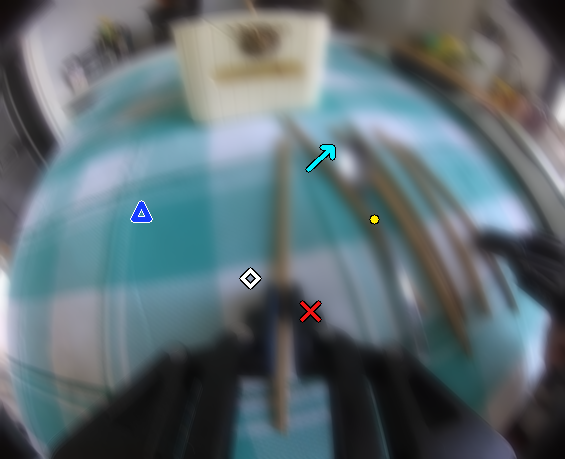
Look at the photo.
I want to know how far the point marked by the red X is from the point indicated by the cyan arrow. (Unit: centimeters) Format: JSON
{"estimate_cm": 16.7}
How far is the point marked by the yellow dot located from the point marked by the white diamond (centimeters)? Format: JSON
{"estimate_cm": 10.0}
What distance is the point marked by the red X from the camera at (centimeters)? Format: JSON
{"estimate_cm": 9.0}
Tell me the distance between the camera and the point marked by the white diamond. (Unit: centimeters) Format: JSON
{"estimate_cm": 13.2}
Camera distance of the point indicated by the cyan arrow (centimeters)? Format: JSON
{"estimate_cm": 20.1}
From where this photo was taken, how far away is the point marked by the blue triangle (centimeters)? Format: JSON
{"estimate_cm": 15.6}
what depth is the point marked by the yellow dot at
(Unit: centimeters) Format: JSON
{"estimate_cm": 15.5}
